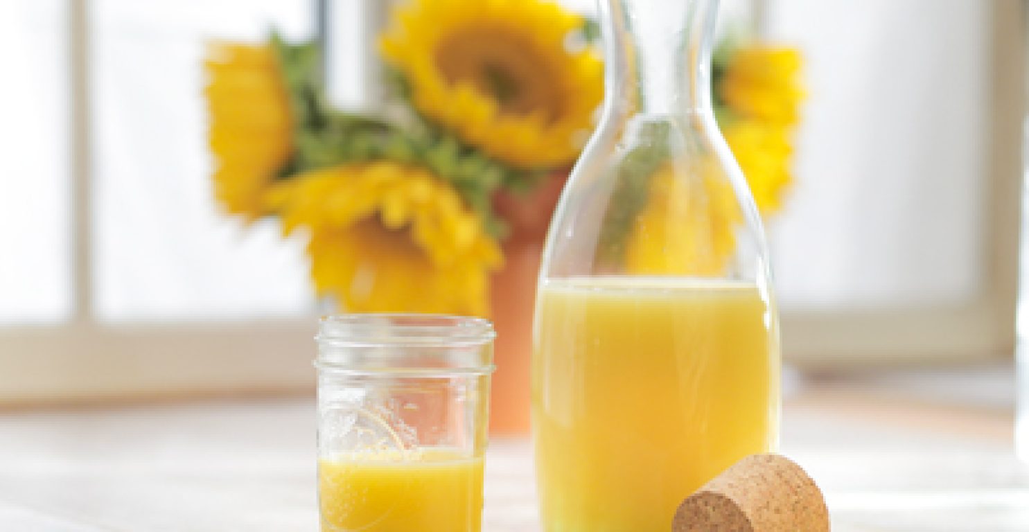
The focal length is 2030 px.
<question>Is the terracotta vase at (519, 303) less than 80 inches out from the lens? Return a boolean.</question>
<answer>true</answer>
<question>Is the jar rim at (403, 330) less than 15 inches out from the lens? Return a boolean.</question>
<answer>false</answer>
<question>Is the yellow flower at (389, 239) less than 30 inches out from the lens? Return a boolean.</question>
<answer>false</answer>
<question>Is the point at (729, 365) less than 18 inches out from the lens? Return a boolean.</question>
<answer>false</answer>
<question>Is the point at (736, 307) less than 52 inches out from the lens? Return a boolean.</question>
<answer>true</answer>
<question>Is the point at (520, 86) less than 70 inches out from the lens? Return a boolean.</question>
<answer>true</answer>
